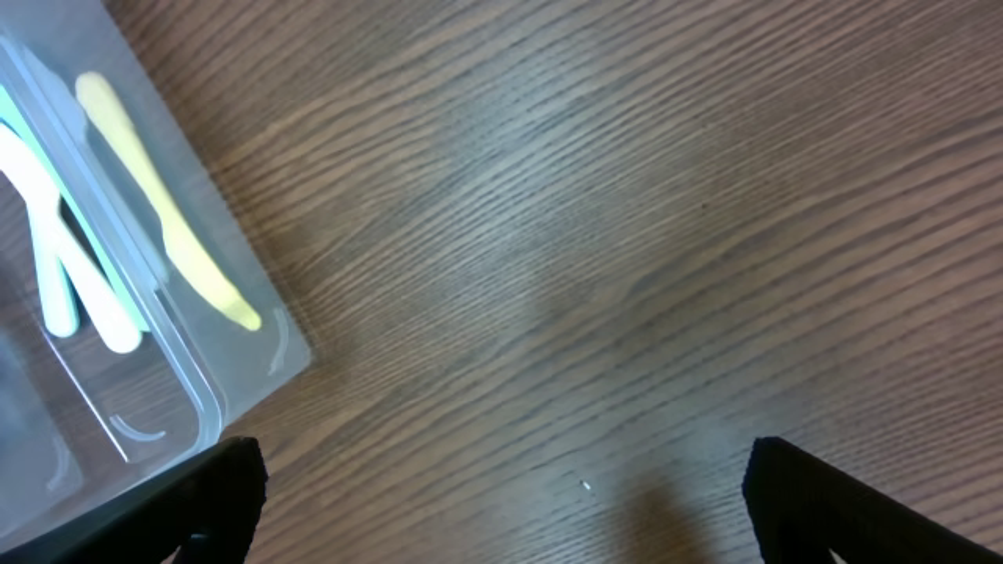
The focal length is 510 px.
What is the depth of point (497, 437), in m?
0.283
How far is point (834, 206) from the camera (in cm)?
23.7
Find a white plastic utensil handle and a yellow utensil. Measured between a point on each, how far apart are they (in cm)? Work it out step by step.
White plastic utensil handle: pixel (119, 334), depth ≈ 30.6 cm
Yellow utensil: pixel (99, 101), depth ≈ 29.0 cm
Gap across the image ≈ 13.6 cm
Depth gap = 30.6 - 29.0 = 1.6 cm
Distance = sqrt(gap across the image^2 + depth gap^2) = sqrt(13.6^2 + 1.6^2) = 13.7 cm
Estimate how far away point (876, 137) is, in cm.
23.0
